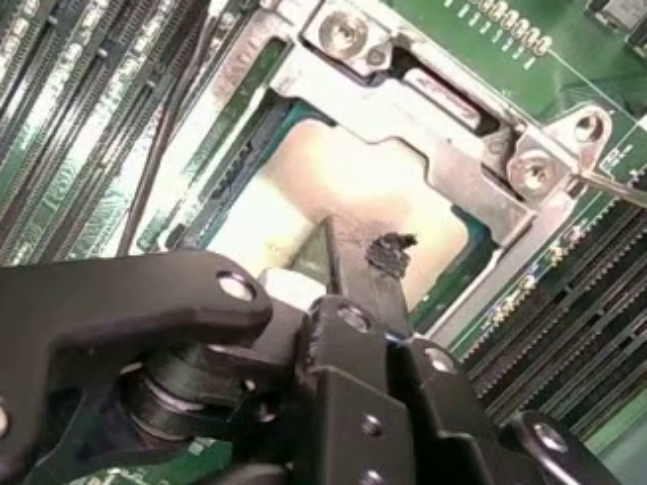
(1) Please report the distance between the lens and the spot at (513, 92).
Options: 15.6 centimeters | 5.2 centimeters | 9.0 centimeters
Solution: 15.6 centimeters
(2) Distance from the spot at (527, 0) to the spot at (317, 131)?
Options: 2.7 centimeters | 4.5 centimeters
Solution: 4.5 centimeters
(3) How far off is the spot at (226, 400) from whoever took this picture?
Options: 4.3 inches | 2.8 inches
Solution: 4.3 inches
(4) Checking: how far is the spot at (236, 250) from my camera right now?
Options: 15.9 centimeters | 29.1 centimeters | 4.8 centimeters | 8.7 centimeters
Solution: 15.9 centimeters
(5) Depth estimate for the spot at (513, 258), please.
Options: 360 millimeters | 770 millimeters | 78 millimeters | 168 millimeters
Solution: 168 millimeters
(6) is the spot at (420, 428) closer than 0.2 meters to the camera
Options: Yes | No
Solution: Yes
